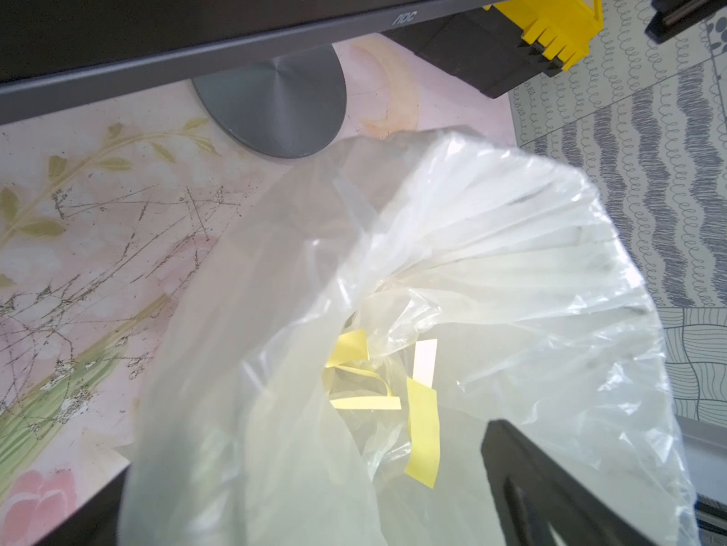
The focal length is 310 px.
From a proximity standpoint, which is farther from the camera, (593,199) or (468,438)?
(468,438)

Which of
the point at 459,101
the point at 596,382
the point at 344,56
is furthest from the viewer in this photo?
the point at 459,101

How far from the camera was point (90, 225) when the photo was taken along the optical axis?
26.1 cm

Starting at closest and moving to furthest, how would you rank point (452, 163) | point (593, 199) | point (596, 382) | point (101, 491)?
point (101, 491) < point (452, 163) < point (593, 199) < point (596, 382)

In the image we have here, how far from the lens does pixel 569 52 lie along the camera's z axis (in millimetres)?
462

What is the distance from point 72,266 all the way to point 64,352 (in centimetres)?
6.9

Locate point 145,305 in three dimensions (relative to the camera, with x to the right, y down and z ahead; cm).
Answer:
(-20.9, 2.9, 27.8)

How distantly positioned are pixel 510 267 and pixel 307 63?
347 mm

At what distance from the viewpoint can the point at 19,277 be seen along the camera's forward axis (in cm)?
23.2

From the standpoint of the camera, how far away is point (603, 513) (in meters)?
0.07

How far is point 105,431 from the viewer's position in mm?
254

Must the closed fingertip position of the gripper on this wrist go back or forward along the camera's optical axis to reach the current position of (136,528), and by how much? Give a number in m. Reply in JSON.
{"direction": "back", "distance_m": 0.030}

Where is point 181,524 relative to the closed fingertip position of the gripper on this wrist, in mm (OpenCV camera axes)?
(-25, -7, -44)

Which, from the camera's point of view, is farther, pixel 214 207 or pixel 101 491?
pixel 214 207

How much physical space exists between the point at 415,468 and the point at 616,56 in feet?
2.48

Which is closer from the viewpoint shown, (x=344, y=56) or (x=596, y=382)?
(x=596, y=382)

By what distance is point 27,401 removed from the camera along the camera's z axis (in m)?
0.23

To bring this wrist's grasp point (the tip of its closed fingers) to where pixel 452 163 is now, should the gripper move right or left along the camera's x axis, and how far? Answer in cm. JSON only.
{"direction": "right", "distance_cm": 3.6}

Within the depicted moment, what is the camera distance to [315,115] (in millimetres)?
379

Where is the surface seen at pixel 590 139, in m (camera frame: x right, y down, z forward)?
(0.449, -0.250, 0.638)

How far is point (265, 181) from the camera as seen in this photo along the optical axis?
34.8 cm

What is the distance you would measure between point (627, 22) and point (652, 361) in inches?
26.94

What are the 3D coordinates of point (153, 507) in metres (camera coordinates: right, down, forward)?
(-0.045, 0.047, 0.063)

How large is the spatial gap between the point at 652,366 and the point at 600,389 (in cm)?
2.8

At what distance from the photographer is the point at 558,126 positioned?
2.237ft

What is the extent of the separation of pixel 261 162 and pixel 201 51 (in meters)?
0.21

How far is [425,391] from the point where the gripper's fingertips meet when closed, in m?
0.16
